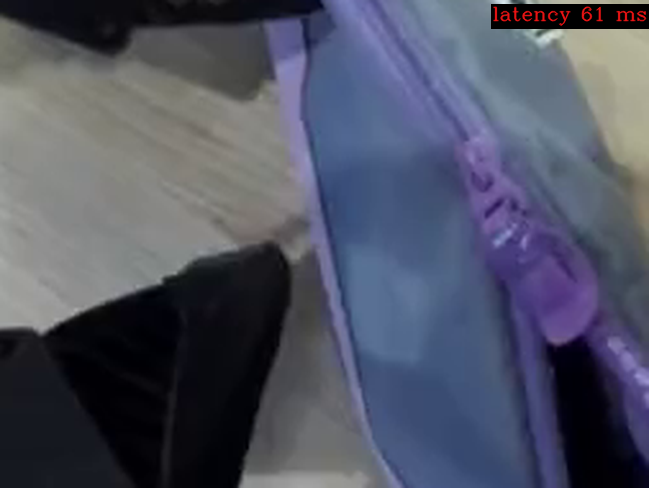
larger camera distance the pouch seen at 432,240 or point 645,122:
Point 645,122.
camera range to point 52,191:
319 mm.
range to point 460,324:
224 mm.
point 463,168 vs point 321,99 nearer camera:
Point 463,168.
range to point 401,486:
275 mm.
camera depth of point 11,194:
320 mm.
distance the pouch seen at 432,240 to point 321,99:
51 mm.
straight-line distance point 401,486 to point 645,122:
139 mm.
